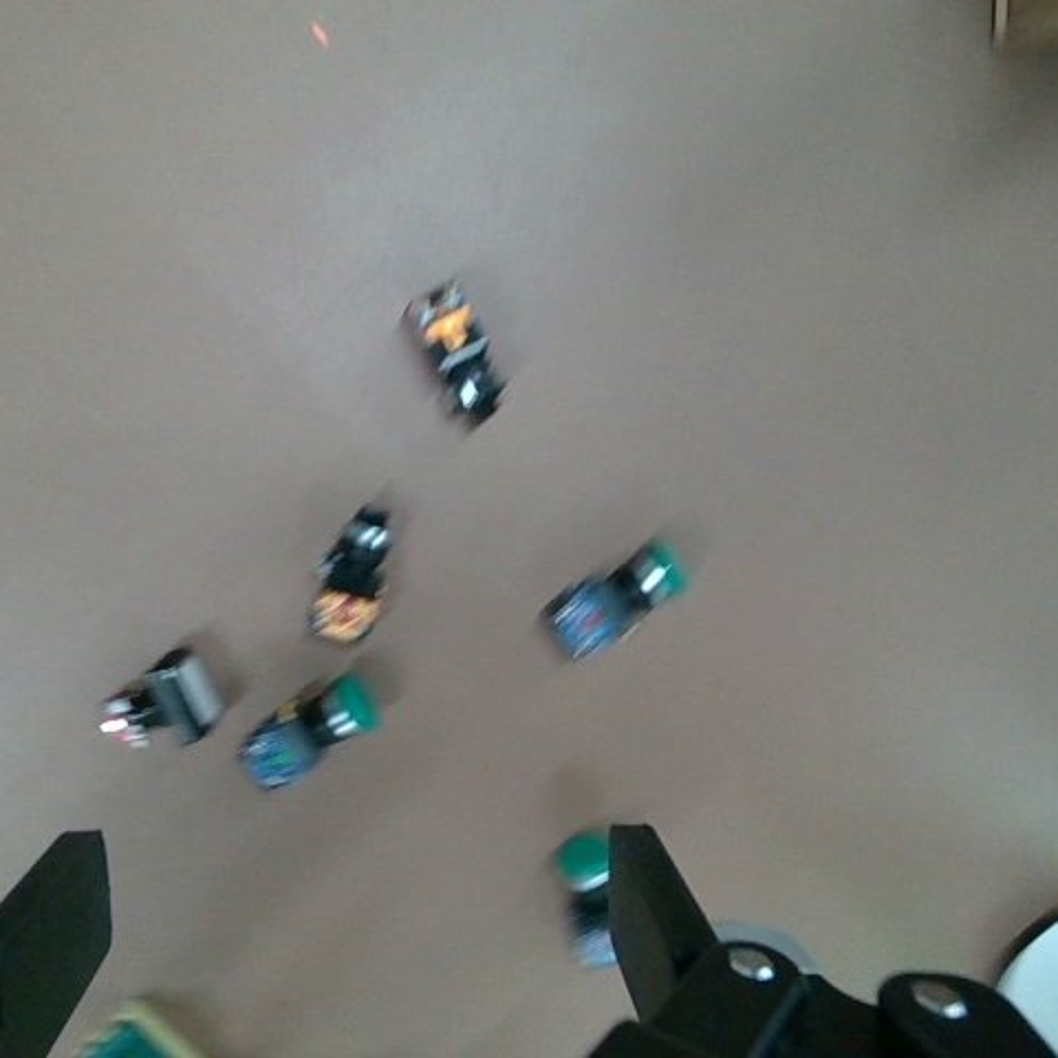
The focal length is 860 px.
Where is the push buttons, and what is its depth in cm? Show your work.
Pixel: (311, 739)
Opposite edges: (247, 771), (368, 691)
Span in the image = √((368 - 247)² + (771 - 691)²) = 145 px
Physical span ≈ 8.6 cm
Distance = focal length × physical span / span in the image = 860 × 8.6 / 145 = 51.0 cm
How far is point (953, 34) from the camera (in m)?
0.483
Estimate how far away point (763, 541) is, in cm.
52.6
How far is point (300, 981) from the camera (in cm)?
55.9
